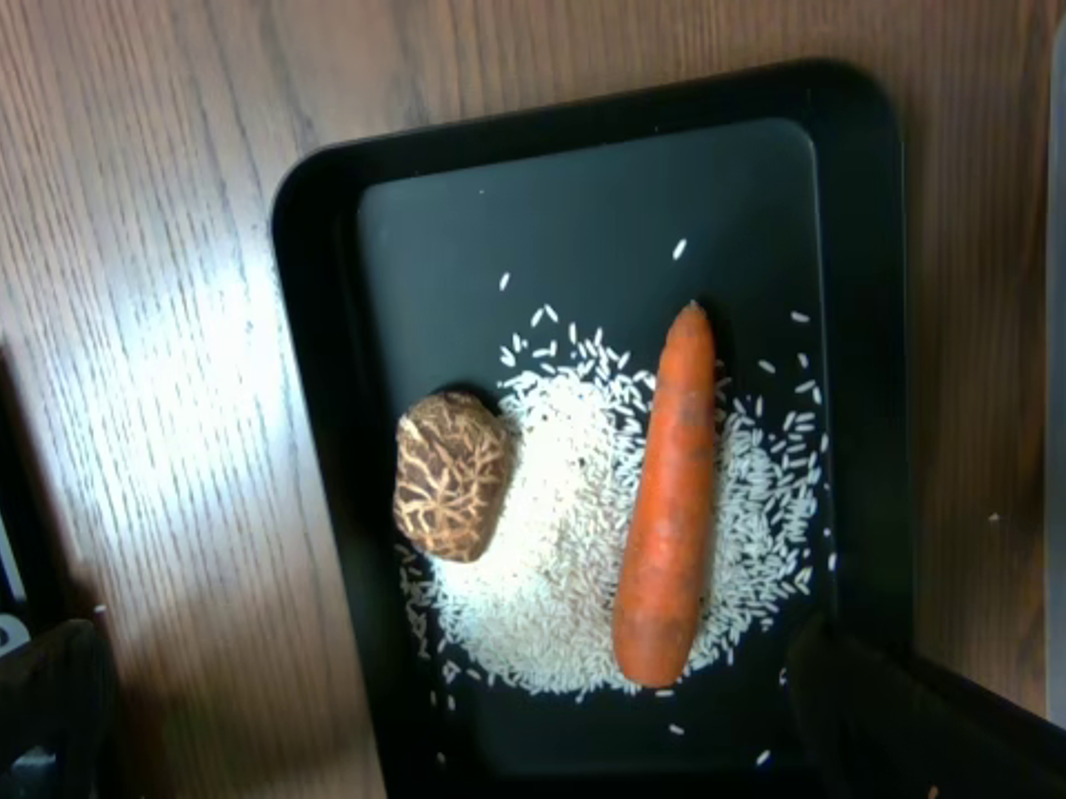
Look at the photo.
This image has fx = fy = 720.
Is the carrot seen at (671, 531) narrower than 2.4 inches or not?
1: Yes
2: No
1: Yes

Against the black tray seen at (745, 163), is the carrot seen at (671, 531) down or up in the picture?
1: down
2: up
1: down

